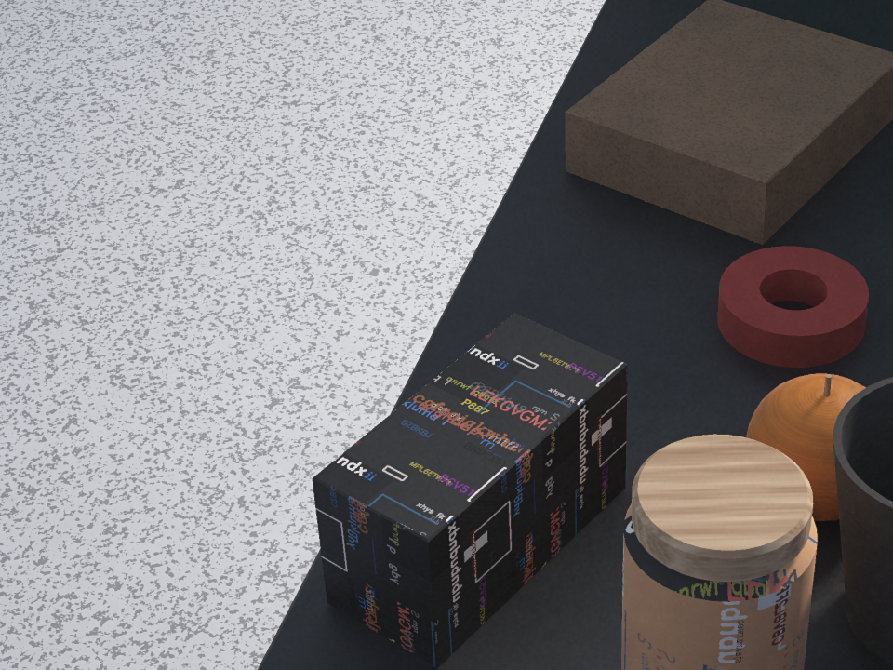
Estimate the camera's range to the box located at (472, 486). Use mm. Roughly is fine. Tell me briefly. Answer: Close to 739 mm.
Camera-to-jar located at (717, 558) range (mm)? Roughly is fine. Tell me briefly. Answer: I'd say 650 mm.
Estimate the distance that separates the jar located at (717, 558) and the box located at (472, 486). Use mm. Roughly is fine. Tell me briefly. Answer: About 122 mm apart.
